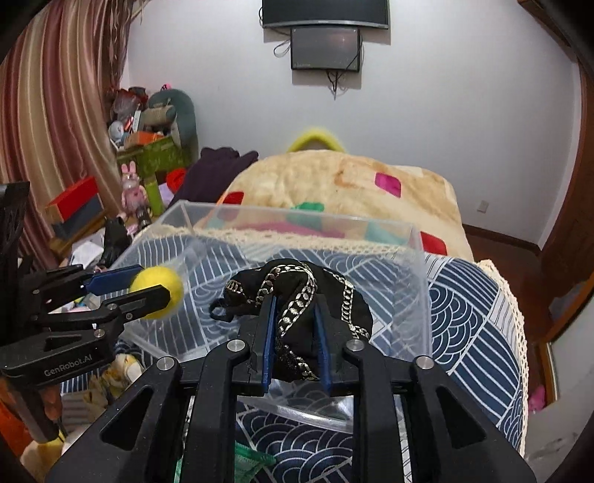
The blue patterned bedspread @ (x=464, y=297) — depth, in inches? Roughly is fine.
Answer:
It's 7 inches away.
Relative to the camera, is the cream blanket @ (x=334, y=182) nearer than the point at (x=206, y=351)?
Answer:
nope
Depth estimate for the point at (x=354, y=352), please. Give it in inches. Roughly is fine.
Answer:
I'd say 3 inches.
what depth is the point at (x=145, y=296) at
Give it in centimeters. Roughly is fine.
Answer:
About 13 centimeters.
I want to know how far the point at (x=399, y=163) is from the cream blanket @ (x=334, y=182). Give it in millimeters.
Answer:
Estimated: 955 millimeters.
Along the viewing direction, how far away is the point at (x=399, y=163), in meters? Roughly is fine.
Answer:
Looks like 1.28 meters.
